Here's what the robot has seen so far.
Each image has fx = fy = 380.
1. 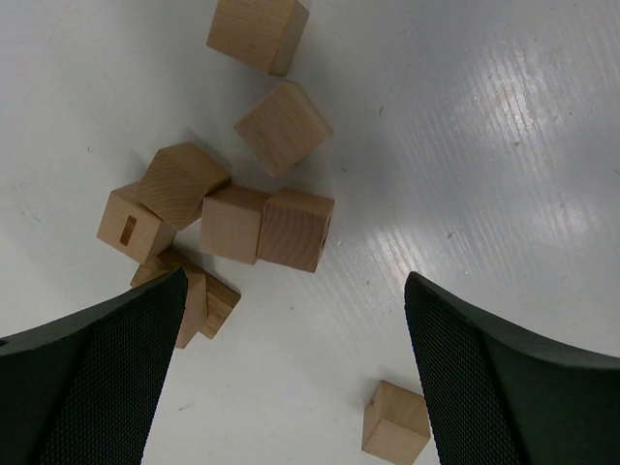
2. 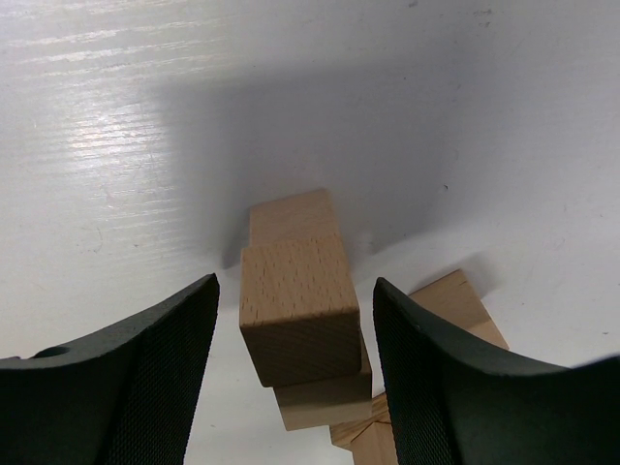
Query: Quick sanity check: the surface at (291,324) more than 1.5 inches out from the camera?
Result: Yes
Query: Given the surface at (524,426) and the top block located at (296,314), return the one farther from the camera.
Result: top block located at (296,314)
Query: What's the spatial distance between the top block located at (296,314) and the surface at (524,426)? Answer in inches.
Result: 2.1
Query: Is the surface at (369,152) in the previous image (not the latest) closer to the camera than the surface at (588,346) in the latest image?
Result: Yes
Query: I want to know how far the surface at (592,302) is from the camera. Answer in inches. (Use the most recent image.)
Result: 7.9
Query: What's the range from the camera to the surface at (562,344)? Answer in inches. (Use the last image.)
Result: 8.8
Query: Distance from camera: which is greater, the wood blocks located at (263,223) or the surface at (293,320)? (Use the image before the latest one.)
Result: surface at (293,320)
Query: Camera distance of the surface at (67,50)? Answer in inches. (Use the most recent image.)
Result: 4.0
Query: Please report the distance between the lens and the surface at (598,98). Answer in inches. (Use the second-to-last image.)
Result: 6.3
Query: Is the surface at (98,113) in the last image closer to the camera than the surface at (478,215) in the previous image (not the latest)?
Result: Yes
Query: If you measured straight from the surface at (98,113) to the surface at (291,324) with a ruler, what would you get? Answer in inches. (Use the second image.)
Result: 3.4
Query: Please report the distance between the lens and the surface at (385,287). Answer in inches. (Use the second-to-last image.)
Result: 8.3
